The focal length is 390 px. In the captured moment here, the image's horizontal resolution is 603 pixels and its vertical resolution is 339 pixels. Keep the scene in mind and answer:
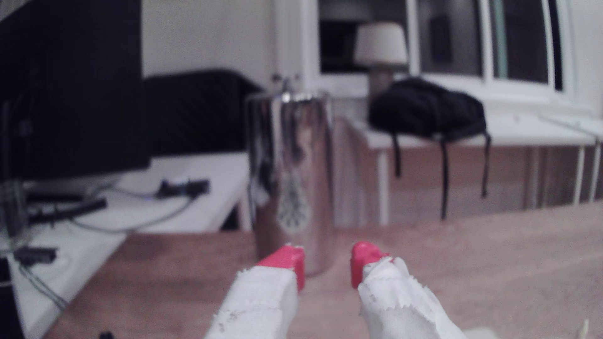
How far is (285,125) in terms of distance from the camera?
1.119ft

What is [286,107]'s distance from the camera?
33.6 cm

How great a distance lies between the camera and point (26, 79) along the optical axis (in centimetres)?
42.7

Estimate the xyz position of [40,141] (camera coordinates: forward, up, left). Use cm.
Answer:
(46.2, 5.8, 44.4)

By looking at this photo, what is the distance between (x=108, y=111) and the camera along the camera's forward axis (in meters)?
0.493

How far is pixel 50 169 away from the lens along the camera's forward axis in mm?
478

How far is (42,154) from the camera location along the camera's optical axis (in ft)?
1.534

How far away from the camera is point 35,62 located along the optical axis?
1.399 feet

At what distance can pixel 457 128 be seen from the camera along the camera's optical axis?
62.0 cm

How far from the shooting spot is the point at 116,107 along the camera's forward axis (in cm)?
49.6
